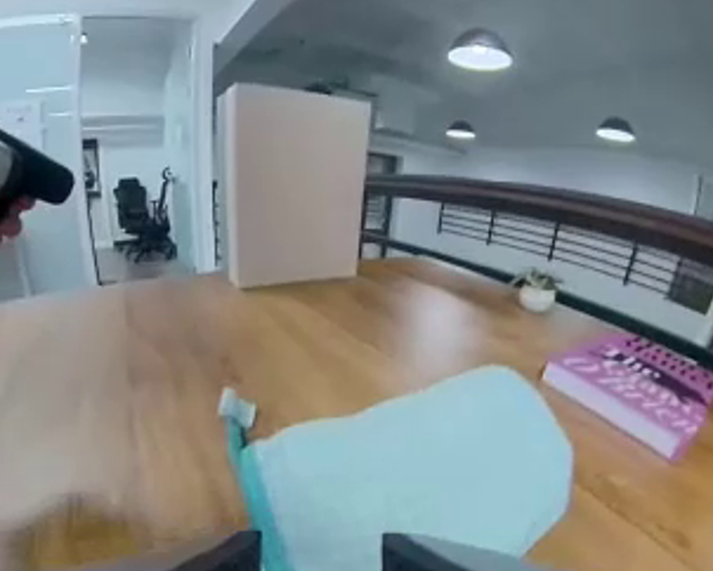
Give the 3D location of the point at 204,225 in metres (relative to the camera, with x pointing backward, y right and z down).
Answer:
(-2.990, -1.312, -0.557)

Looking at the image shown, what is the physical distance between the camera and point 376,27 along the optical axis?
3.83m

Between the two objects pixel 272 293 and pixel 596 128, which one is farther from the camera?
pixel 596 128

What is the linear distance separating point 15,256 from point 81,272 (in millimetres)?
544

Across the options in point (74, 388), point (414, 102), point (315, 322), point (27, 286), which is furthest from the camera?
point (414, 102)

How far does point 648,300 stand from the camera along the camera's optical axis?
4.29 meters

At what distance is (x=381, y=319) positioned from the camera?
0.49 meters

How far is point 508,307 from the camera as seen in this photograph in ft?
1.98

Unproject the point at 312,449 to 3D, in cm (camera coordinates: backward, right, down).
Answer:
(-20.3, -2.6, 10.1)

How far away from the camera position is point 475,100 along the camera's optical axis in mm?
5511

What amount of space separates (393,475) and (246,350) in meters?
0.24

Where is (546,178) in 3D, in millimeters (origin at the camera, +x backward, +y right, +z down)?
(-5445, 3003, -1777)

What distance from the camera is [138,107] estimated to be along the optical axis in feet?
12.38

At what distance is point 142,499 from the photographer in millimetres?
166

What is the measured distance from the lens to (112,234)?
4.16m

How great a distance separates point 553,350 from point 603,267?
567.7cm

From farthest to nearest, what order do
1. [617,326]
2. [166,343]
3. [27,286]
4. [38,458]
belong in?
1. [27,286]
2. [617,326]
3. [166,343]
4. [38,458]

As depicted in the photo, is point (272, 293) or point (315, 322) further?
point (272, 293)

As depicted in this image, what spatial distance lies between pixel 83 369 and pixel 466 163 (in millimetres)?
7080

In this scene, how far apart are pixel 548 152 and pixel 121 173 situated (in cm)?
614.4

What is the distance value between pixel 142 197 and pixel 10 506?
16.093ft

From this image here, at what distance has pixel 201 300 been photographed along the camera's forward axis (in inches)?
19.98

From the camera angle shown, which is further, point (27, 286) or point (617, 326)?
point (27, 286)
